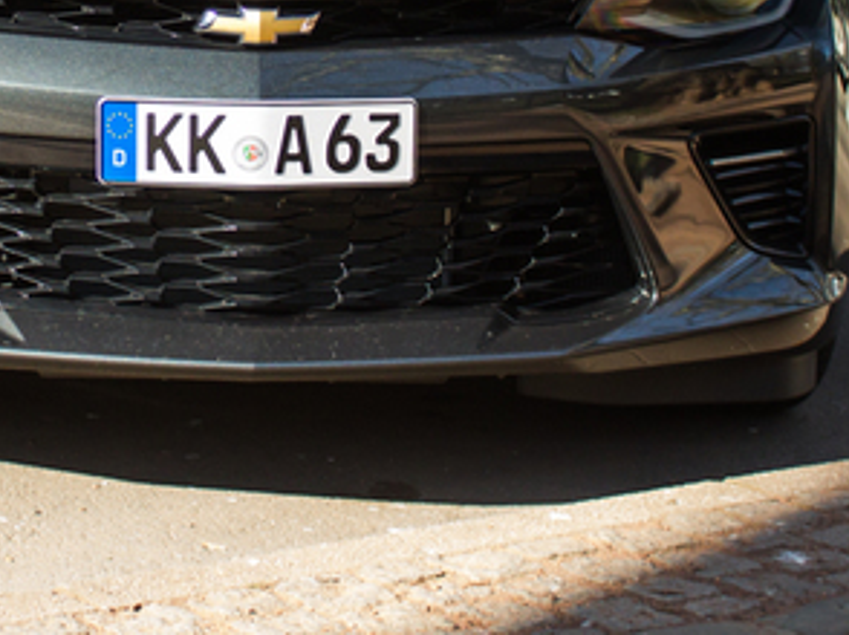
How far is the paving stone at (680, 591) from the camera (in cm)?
293.2
